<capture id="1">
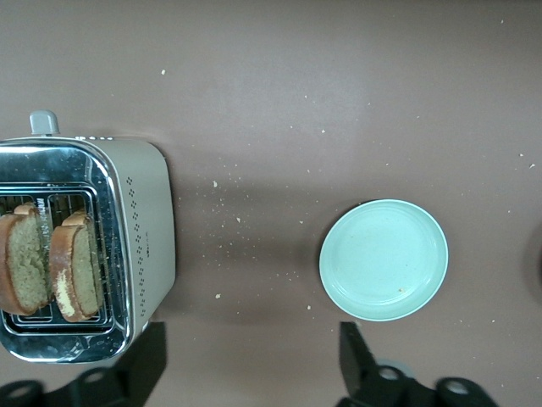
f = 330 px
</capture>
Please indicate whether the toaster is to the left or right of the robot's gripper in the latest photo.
left
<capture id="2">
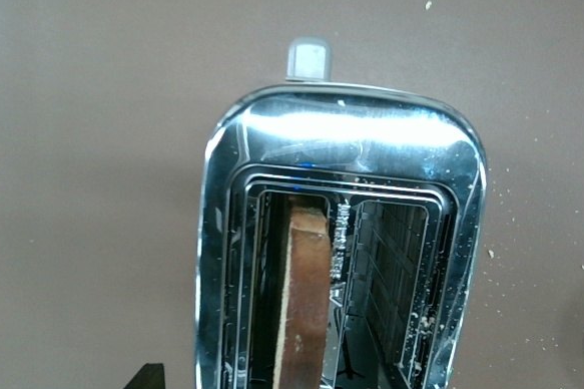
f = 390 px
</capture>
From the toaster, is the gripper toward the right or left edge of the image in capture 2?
left
